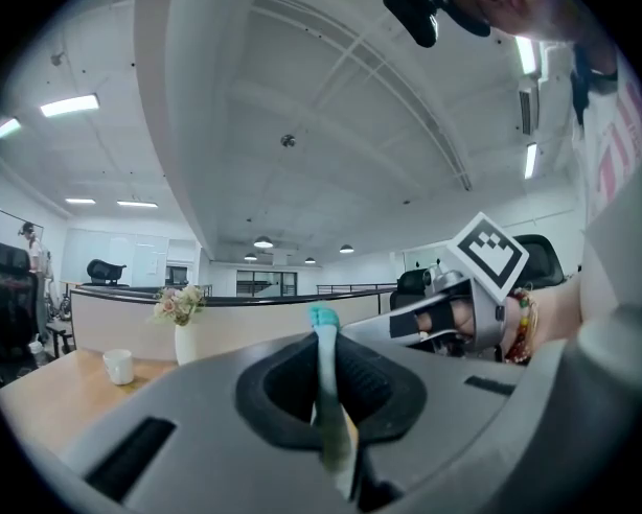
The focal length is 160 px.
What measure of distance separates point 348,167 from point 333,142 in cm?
72.3

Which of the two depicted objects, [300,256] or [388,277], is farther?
[300,256]

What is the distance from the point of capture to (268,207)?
4.187 meters

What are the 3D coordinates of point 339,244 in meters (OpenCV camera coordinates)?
(0.718, -0.473, 6.120)

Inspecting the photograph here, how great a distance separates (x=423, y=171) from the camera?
3.040 metres

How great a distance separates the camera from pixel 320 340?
9.8 centimetres

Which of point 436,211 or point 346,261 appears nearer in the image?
point 436,211

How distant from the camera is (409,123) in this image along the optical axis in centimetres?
195.7

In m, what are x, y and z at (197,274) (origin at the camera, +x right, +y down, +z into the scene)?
(-3.490, 0.498, 3.774)

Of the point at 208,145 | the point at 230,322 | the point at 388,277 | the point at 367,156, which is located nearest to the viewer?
the point at 230,322

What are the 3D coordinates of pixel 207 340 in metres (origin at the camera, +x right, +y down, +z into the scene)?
(-0.467, 0.345, 0.526)

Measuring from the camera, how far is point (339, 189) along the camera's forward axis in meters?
3.707

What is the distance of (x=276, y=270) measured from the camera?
5.711m

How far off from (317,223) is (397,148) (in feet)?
10.779

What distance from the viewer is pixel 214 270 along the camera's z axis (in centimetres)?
517.8

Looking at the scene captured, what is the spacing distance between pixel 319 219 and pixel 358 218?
4.253 ft

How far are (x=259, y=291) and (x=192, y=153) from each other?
16.050 feet

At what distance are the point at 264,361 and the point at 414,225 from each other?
5.467m

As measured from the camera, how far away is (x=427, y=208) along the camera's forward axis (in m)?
4.125

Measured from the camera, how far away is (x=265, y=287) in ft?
18.141

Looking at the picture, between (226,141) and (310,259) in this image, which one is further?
(310,259)

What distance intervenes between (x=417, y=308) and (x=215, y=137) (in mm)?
2981

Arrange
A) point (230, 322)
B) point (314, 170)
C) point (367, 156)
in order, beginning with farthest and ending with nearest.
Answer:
1. point (314, 170)
2. point (367, 156)
3. point (230, 322)
